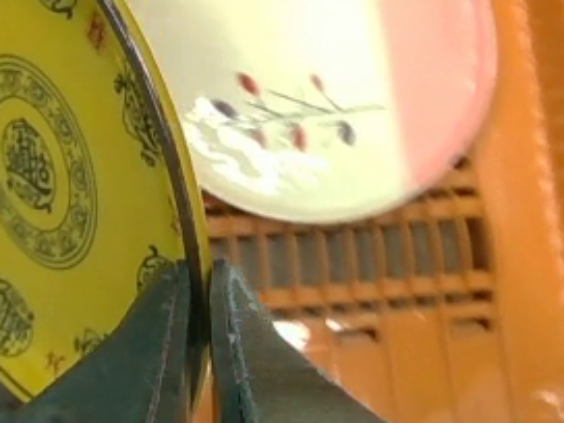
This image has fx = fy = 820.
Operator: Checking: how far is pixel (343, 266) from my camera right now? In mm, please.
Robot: Approximately 452 millimetres.
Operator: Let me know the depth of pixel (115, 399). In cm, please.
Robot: The depth is 8.3 centimetres.
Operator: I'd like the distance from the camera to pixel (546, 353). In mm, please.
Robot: It's 461 millimetres away.
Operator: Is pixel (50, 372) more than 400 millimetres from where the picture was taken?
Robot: Nope
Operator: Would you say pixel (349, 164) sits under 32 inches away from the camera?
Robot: Yep
